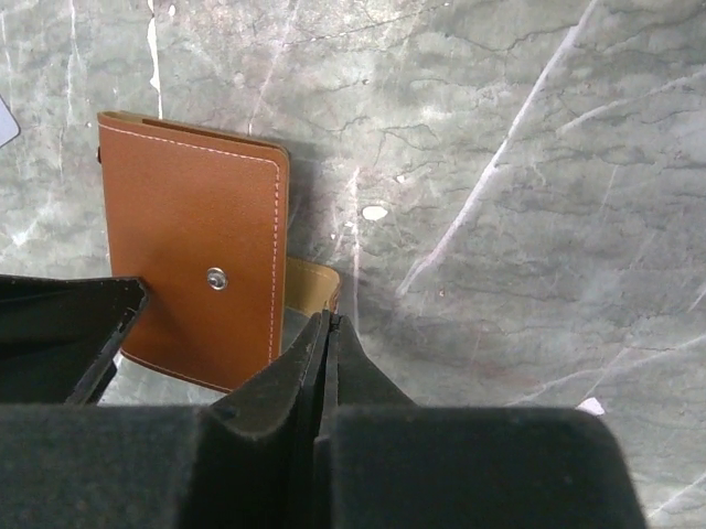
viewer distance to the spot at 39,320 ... 0.15 m
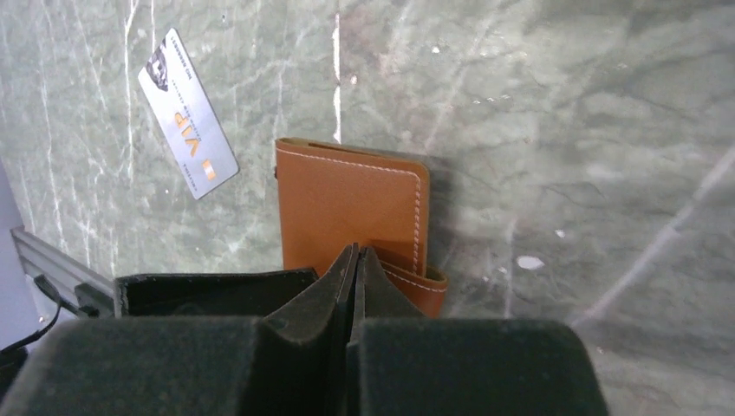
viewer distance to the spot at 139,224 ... 0.29 m
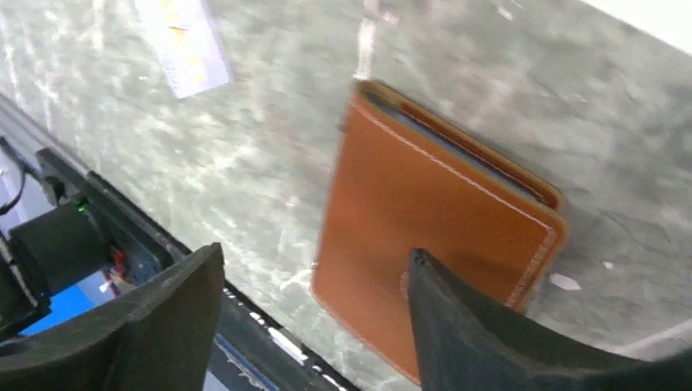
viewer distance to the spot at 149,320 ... 0.09 m
